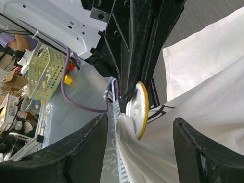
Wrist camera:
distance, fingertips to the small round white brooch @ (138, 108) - 1.3 centimetres
